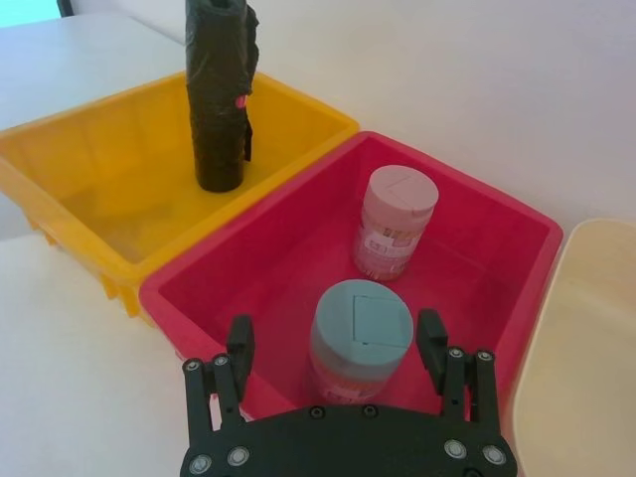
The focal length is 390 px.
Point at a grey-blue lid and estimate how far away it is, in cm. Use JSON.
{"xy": [363, 323], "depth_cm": 18.9}
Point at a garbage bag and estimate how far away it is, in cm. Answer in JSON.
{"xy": [222, 50], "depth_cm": 26.3}
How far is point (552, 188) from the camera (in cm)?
36.1
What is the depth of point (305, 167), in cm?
29.2
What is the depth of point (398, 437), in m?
0.10
